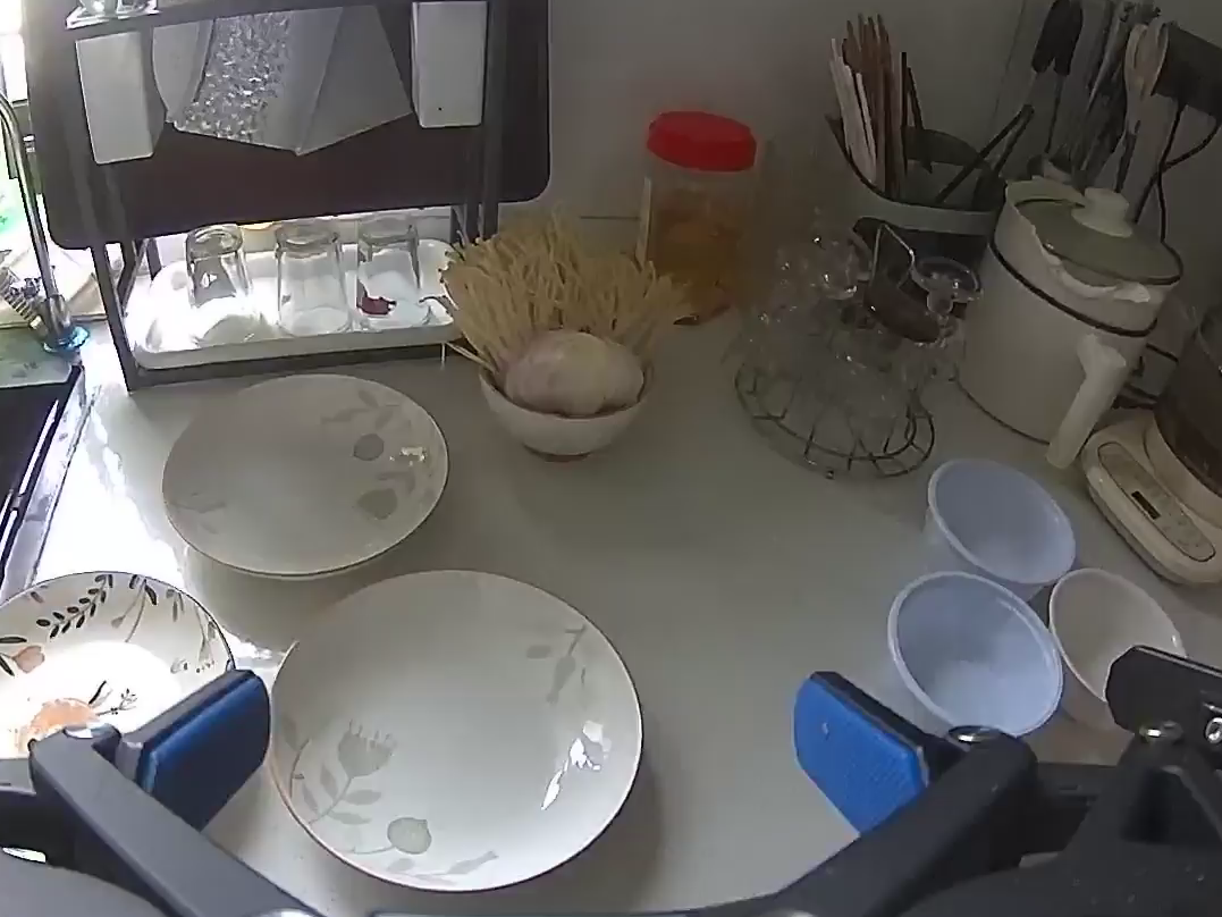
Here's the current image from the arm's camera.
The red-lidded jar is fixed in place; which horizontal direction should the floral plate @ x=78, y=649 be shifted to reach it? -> right
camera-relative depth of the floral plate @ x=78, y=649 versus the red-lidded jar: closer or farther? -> closer
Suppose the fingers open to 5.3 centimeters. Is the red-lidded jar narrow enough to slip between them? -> no
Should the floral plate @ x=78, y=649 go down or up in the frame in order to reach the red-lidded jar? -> up
